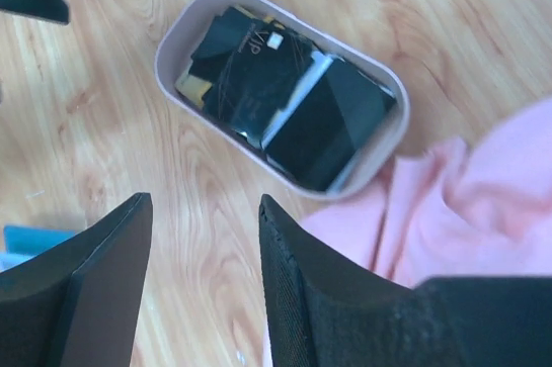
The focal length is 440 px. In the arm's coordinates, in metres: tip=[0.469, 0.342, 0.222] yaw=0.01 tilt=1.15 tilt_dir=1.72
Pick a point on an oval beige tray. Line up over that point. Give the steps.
Oval beige tray: at (185, 34)
Where the gripper would land: (286, 235)
Offset right in the picture ~ -0.070 m
Offset up in the picture ~ 0.160 m
Picture right, in the arm's axes = (cos(yaw), sin(yaw)) = (cos(0.01), sin(0.01)) = (1.000, 0.010)
Picture up, in the arm's axes = (-sin(yaw), cos(yaw)) = (-0.010, 1.000)
Move = offset right * picture right + offset up * picture up = -0.070 * (1.000, 0.010) + 0.160 * (-0.010, 1.000) = (-0.072, 0.159) m
Target = tip + move = (0.469, 0.342) + (-0.072, 0.159) = (0.397, 0.501) m
Distance to move = sqrt((-0.072)**2 + 0.159**2) = 0.175 m
Lined up already (within 0.02 m)? 0.175 >= 0.02, so no
